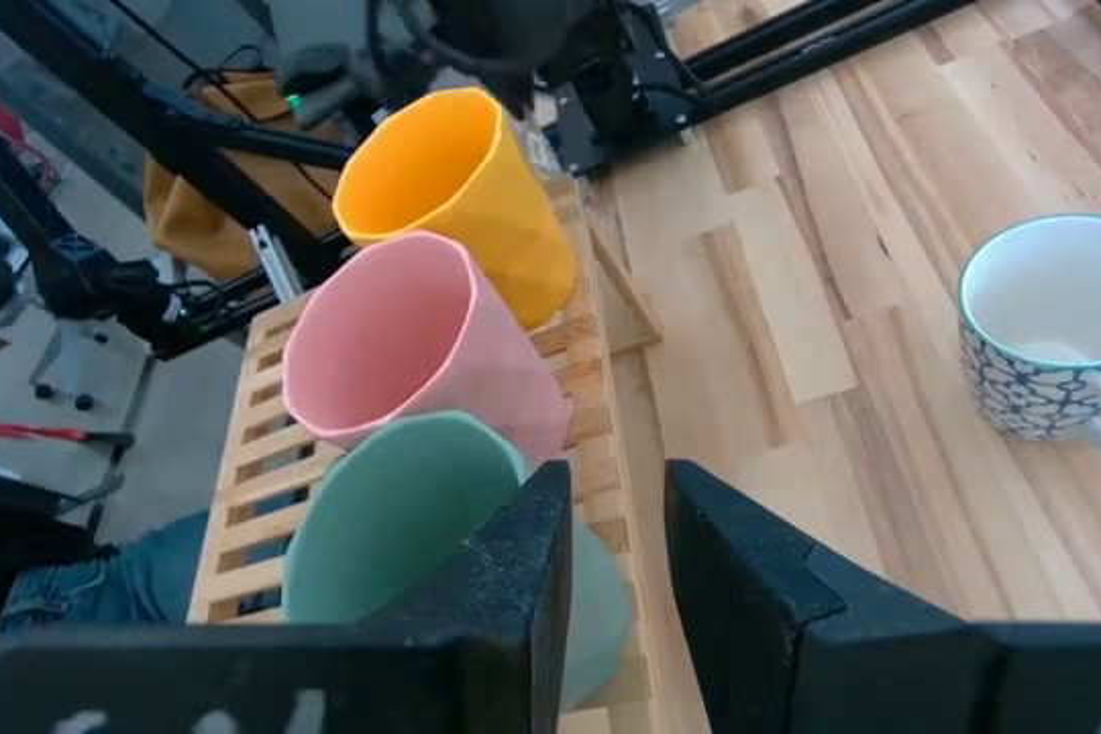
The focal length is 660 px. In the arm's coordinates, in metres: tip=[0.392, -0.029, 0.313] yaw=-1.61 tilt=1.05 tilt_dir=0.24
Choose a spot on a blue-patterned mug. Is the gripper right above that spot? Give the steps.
Blue-patterned mug: at (1077, 284)
Where the gripper would land: (848, 725)
Offset right in the image ≈ 0.160 m
Offset up in the image ≈ 0.174 m
Image right, in the arm's axes = (cos(yaw), sin(yaw)) = (cos(-1.61), sin(-1.61)) = (-0.039, -0.999)
Image up, in the arm's axes = (-sin(yaw), cos(yaw)) = (0.999, -0.039)
Move = offset right × image right + offset up × image up = 0.160 × (-0.039, -0.999) + 0.174 × (0.999, -0.039) = (0.168, -0.167) m
Target = tip + move = (0.392, -0.029) + (0.168, -0.167) = (0.560, -0.196) m
Distance to move = √(0.168² + (-0.167)²) = 0.237 m
Lined up (within 0.02 m)? 0.237 ≥ 0.02, so no
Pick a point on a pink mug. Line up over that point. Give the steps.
Pink mug: at (410, 345)
Where the gripper would land: (848, 725)
Offset right in the image ≈ -0.124 m
Offset up in the image ≈ 0.127 m
Image right, in the arm's axes = (cos(yaw), sin(yaw)) = (cos(-1.61), sin(-1.61)) = (-0.039, -0.999)
Image up, in the arm's axes = (-sin(yaw), cos(yaw)) = (0.999, -0.039)
Move = offset right × image right + offset up × image up = -0.124 × (-0.039, -0.999) + 0.127 × (0.999, -0.039) = (0.132, 0.119) m
Target = tip + move = (0.392, -0.029) + (0.132, 0.119) = (0.524, 0.090) m
Distance to move = √(0.132² + 0.119²) = 0.178 m
Lined up before moving (within 0.02 m)? 0.178 ≥ 0.02, so no
